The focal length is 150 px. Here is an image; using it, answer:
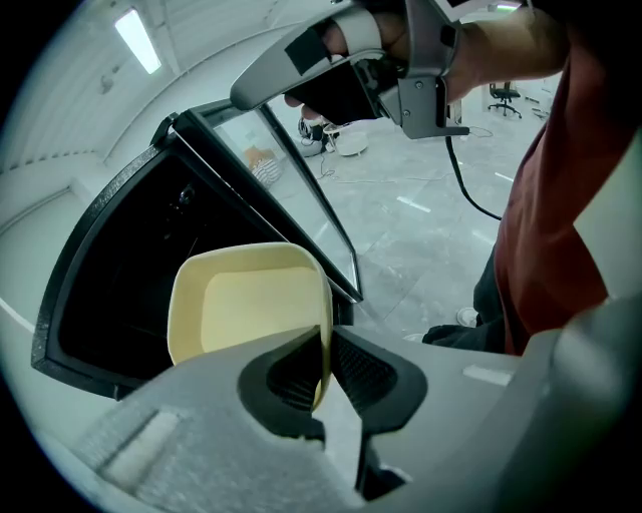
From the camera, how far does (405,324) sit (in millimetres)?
740

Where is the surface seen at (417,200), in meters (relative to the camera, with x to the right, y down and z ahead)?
(0.786, -0.444, 1.102)

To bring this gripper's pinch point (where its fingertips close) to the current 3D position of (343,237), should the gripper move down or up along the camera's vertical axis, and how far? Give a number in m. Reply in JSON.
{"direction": "up", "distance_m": 0.155}

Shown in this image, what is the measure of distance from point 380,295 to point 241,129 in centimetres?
99.6

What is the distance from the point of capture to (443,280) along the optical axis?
75.2cm

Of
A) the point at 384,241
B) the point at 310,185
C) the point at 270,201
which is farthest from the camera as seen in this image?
the point at 384,241

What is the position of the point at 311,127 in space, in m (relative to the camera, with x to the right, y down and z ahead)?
(-0.204, -2.225, 2.198)

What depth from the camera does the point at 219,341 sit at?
141 millimetres

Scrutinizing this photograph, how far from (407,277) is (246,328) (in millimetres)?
948

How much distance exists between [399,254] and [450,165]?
1185mm

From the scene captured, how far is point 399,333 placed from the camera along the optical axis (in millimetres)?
731

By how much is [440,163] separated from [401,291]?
1411 mm

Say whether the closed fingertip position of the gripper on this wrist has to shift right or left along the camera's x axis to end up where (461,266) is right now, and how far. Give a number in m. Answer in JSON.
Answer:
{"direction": "right", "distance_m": 0.839}

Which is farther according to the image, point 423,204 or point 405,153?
point 405,153

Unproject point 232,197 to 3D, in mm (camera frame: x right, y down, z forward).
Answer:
(-178, -110, 261)

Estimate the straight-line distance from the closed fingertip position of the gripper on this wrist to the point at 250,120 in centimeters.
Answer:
53.5

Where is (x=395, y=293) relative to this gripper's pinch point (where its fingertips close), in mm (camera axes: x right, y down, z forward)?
(432, 183, 741)

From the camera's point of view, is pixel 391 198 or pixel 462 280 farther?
pixel 391 198

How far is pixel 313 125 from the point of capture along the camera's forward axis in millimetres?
2157

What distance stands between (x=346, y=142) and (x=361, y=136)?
238 mm

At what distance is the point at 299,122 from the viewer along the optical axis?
7.414 ft

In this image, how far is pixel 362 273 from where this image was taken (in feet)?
3.33

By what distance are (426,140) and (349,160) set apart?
1.09 meters

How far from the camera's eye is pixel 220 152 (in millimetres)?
190

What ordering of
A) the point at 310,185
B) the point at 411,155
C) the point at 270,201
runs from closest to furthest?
the point at 270,201 → the point at 310,185 → the point at 411,155

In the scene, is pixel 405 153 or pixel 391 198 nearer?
pixel 391 198

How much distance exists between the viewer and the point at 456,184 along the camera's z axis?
99.7 cm
